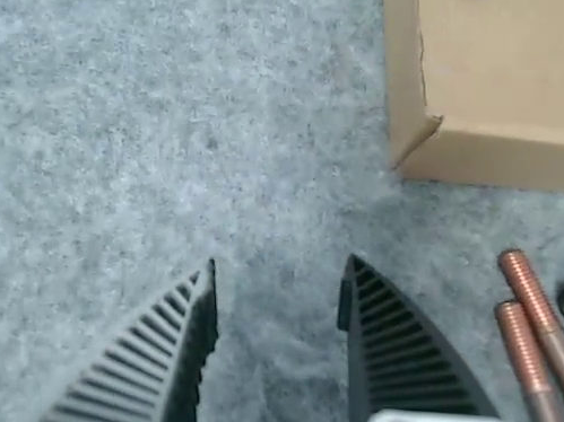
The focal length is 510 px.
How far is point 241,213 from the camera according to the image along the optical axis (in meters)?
0.178

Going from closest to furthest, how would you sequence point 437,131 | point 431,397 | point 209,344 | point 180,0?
1. point 431,397
2. point 209,344
3. point 437,131
4. point 180,0

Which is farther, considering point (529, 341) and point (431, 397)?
point (529, 341)

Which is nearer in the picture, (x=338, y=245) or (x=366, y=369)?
(x=366, y=369)

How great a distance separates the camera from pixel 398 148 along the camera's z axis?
7.08 inches

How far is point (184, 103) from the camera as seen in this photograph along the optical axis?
0.631 feet

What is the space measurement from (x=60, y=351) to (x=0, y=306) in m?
0.024

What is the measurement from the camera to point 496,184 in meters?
0.188

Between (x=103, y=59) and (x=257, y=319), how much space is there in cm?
11.5

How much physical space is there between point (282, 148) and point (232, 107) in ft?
0.082

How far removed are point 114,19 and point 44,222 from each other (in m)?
0.088

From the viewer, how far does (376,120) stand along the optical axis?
19.8 cm

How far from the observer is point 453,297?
176mm

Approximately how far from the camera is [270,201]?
18.1 centimetres

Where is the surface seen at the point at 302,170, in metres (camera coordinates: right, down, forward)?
(0.007, -0.015, 0.187)

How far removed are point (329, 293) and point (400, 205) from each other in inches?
1.69

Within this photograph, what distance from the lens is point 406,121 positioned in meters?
0.173

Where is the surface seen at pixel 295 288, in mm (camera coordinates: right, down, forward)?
(5, 26, 170)

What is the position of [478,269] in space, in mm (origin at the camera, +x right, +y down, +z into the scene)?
(69, 21, 181)

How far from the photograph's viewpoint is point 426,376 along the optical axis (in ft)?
0.293

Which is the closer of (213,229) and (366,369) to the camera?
(366,369)

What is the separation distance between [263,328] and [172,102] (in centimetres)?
9.1

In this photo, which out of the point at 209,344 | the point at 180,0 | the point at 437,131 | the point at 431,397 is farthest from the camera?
the point at 180,0
